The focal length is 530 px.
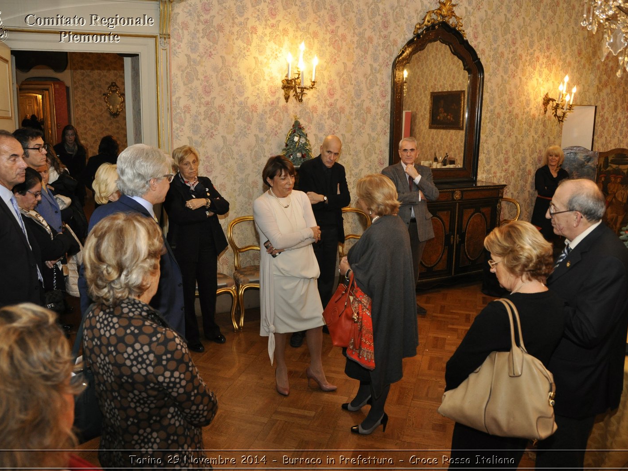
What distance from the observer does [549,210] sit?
8.63 ft

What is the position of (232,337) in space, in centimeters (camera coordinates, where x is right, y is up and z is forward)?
(-77, -96, 498)

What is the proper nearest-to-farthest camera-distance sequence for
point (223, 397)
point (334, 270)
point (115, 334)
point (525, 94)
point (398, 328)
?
point (115, 334) < point (398, 328) < point (223, 397) < point (334, 270) < point (525, 94)

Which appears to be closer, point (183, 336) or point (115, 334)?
point (115, 334)

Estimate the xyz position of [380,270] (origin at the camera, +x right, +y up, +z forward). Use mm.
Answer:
(388, -204, 3064)

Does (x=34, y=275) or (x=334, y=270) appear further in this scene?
(x=334, y=270)

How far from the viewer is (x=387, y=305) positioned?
3.10 metres

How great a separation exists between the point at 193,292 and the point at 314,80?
2588 millimetres

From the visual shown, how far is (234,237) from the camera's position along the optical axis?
5.58m

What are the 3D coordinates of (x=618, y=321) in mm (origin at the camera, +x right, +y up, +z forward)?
(1380, -389, 2362)

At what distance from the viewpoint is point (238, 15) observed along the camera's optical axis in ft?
17.0

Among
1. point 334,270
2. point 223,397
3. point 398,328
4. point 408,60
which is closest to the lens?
point 398,328

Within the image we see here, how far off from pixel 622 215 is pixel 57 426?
9064 mm

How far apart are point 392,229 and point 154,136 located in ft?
9.57

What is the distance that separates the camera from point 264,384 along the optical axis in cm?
406

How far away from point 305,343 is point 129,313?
132 inches

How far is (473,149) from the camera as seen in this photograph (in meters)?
7.06

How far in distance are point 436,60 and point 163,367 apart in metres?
5.91

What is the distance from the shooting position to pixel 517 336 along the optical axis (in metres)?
2.01

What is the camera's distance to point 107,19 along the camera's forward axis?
4581mm

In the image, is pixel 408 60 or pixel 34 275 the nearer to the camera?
pixel 34 275

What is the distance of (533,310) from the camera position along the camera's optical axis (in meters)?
2.07

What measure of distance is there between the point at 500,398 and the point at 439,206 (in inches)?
176
